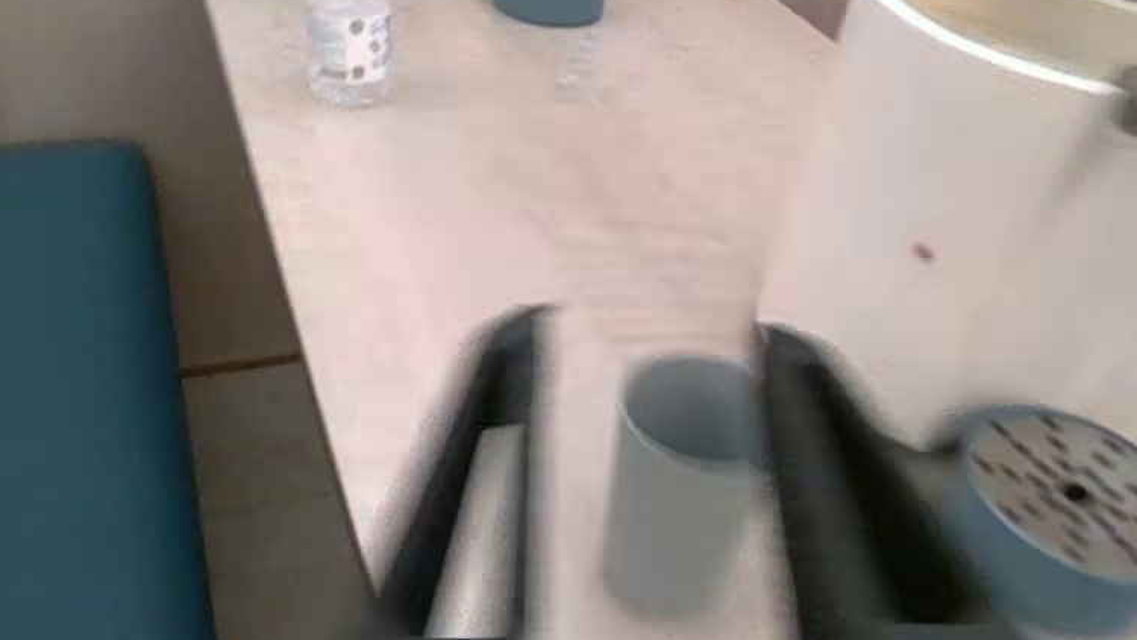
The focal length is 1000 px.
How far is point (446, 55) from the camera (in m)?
0.955
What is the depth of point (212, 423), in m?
1.599
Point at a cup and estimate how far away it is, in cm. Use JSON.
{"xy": [699, 475], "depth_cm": 39.4}
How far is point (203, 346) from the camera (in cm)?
168.7
